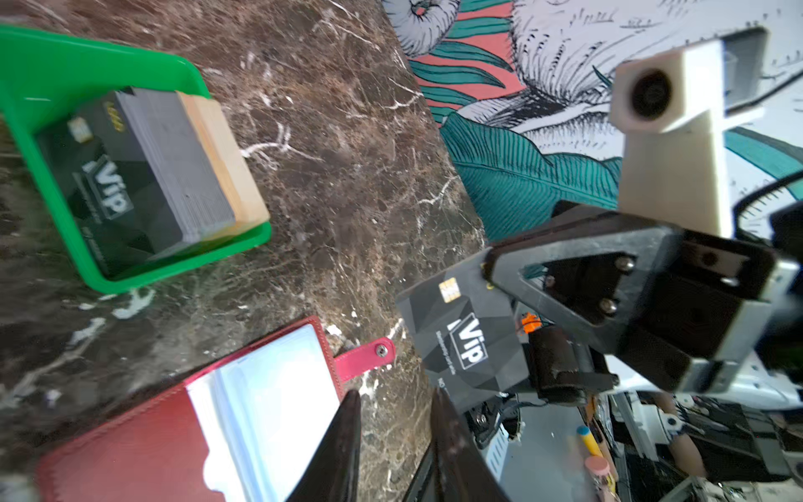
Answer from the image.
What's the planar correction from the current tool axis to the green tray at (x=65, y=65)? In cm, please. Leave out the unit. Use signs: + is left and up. 17.9, 10.0
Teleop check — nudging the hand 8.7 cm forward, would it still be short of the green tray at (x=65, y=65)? yes
